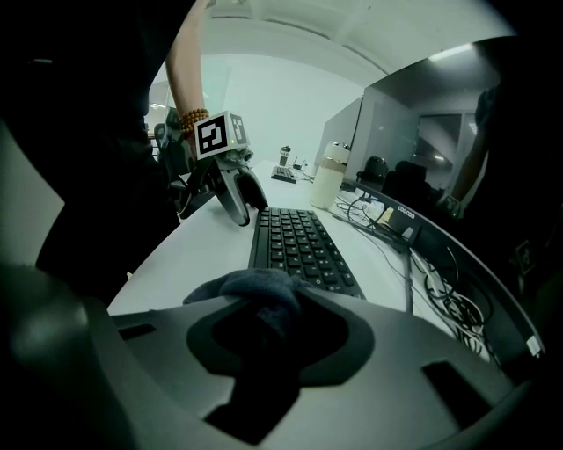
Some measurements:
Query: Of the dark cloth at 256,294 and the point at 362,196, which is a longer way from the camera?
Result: I think the point at 362,196.
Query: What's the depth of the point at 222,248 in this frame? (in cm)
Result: About 17.4 cm from the camera.
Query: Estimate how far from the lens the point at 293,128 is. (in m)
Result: The depth is 1.897 m.
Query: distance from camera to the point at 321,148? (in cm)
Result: 90.9 cm or so.
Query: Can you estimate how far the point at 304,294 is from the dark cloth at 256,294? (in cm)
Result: I'd say 3.6 cm.
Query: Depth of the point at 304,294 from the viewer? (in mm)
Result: Looks like 92 mm.
